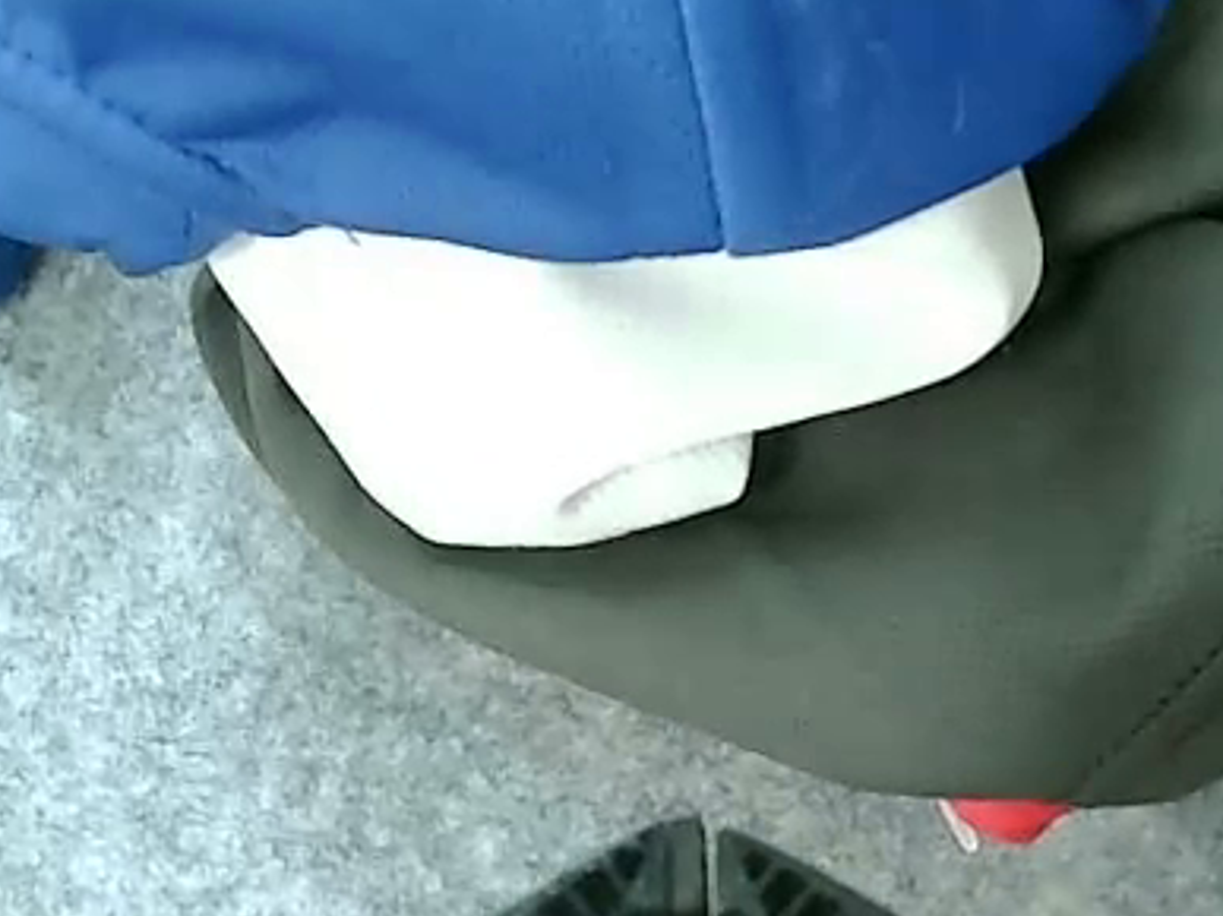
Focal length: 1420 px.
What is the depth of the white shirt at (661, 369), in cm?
17.0
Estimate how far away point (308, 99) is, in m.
0.14
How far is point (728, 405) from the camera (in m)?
0.16
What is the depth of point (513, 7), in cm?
12.2
